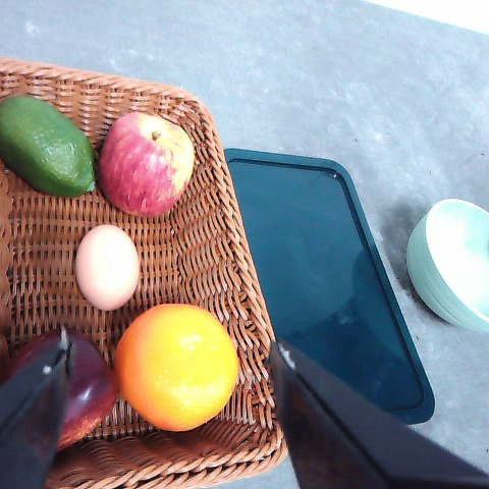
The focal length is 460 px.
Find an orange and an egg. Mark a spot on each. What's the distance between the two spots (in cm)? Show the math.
Orange: at (175, 354), depth ≈ 27.3 cm
Egg: at (107, 264), depth ≈ 31.0 cm
Gap across the image ≈ 6.9 cm
Depth gap = 31.0 - 27.3 = 3.7 cm
Total distance = sqrt(gap across the image^2 + depth gap^2) = sqrt(6.9^2 + 3.7^2) = 7.8 cm
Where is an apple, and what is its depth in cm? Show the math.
Position in the image: (148, 152)
Edges: (122, 209), (167, 120)
Size in the image = sqrt((167 - 122)^2 + (209 - 120)^2) = 100 px
Physical size ≈ 7.6 cm
Depth = focal length * physical size / size in the image = 460 * 7.6 / 100 = 35.0 cm
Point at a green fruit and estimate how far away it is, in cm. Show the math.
Position in the image: (39, 143)
Edges: (22, 177), (69, 119)
Size in the image = sqrt((69 - 22)^2 + (177 - 119)^2) = 75 px
Physical size ≈ 5.4 cm
Depth = focal length * physical size / size in the image = 460 * 5.4 / 75 = 33.1 cm
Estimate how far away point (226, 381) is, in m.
0.28
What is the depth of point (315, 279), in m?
0.43
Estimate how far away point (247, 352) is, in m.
0.31
